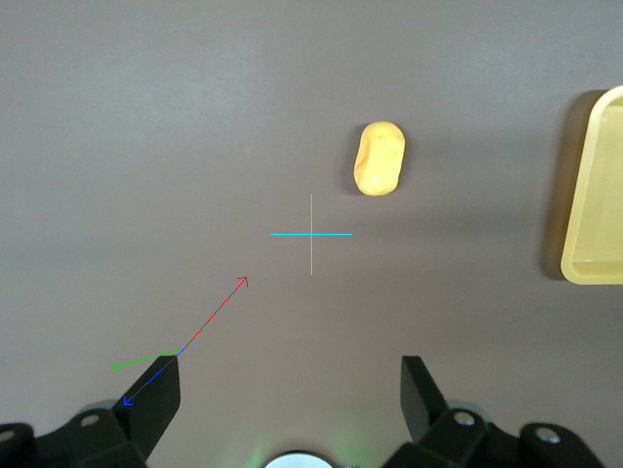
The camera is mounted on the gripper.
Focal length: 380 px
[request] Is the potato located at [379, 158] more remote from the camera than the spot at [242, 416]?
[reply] no
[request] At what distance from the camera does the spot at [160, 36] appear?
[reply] 46.4 centimetres
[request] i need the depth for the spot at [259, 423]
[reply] 63.5 centimetres
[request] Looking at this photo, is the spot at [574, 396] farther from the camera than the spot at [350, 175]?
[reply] yes
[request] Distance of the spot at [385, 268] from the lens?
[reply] 54.7 centimetres
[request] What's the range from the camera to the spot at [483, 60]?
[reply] 46.5 centimetres
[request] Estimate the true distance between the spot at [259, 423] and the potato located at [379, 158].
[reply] 47.9 centimetres
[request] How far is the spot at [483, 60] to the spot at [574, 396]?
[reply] 53.5 centimetres
